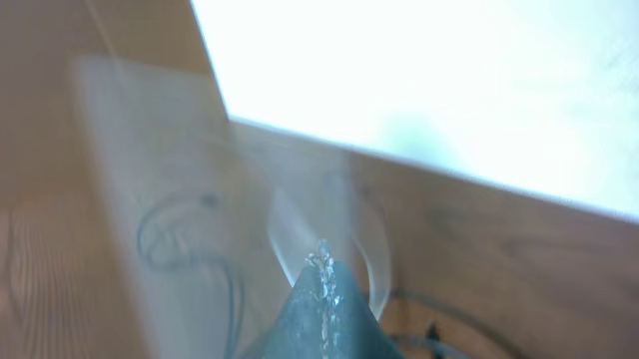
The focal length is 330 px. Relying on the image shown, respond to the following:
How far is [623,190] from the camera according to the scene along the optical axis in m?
0.339

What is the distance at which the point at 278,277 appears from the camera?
0.376 m

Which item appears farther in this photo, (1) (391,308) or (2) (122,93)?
(2) (122,93)

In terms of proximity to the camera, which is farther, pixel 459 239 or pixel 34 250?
pixel 34 250

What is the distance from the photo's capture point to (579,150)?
0.351 metres

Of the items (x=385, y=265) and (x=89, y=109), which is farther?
(x=89, y=109)

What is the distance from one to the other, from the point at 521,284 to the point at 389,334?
13.8cm

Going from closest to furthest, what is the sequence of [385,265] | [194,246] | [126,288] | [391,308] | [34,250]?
[391,308], [385,265], [126,288], [194,246], [34,250]

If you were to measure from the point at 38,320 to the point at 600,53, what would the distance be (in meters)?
0.675

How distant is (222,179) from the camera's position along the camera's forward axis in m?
0.627

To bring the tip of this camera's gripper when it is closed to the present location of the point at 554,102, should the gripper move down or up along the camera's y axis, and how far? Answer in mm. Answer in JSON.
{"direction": "up", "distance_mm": 117}

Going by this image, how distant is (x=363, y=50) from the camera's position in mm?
498

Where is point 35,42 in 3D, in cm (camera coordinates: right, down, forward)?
(-56.0, -27.1, 64.0)

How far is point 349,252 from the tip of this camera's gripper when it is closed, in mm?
304

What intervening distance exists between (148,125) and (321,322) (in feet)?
2.899

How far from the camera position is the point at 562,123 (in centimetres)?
35.1

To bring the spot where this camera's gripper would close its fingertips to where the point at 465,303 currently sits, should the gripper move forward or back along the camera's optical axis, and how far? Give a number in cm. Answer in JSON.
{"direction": "forward", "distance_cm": 20.8}

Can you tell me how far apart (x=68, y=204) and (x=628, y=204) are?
89.6 centimetres

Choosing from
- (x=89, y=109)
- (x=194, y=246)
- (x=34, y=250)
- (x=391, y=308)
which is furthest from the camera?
(x=89, y=109)

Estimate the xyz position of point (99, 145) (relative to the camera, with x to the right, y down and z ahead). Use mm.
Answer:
(-513, -78, 758)

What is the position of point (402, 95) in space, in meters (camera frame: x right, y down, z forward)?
(0.129, -0.124, 0.484)

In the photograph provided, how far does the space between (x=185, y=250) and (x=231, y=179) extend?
0.656 feet

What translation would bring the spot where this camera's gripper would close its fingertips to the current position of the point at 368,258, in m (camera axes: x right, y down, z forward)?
(0.061, 0.059, 0.282)

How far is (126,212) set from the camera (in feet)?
1.905

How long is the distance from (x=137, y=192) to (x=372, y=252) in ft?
1.657

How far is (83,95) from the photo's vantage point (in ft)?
2.336

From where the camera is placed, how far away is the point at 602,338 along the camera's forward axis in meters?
0.255
